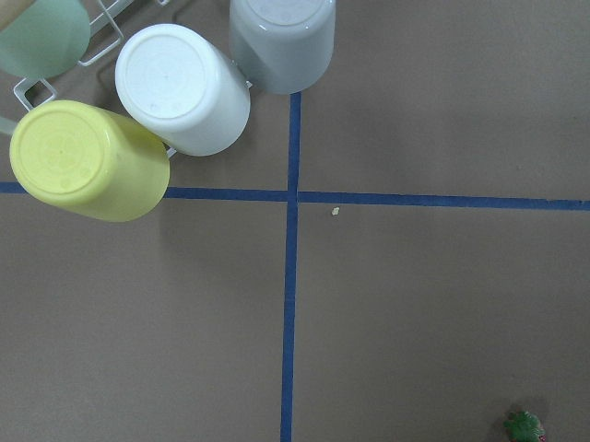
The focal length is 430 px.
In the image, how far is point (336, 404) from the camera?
1.264 feet

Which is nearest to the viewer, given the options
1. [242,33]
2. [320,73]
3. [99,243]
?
[242,33]

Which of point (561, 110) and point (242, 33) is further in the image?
point (561, 110)

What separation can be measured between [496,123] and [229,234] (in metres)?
0.262

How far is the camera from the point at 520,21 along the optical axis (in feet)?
1.279

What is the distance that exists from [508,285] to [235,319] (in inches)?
9.79

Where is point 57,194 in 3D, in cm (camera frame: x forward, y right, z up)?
(22.5, -12.5, 1.5)

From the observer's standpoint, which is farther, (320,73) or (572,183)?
(572,183)

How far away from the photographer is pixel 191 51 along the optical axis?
22.6 centimetres

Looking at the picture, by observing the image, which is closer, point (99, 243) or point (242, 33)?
point (242, 33)

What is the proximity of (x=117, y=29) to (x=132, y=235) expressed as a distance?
0.175m

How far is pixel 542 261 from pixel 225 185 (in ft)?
0.970

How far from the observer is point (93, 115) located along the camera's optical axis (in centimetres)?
22.6

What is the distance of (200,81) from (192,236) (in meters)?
0.181

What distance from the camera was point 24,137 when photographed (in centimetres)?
22.3

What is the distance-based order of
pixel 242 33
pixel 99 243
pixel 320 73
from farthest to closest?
pixel 99 243 → pixel 320 73 → pixel 242 33

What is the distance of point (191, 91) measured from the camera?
22.9cm

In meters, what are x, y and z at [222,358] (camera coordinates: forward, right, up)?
(0.383, -0.065, -0.121)

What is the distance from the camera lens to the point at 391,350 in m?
0.386

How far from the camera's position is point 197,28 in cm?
38.3

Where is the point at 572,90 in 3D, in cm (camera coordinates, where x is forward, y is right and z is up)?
(39.1, 25.3, 12.2)

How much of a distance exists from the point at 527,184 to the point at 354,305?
192 millimetres

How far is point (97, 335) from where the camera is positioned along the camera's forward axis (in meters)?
0.380
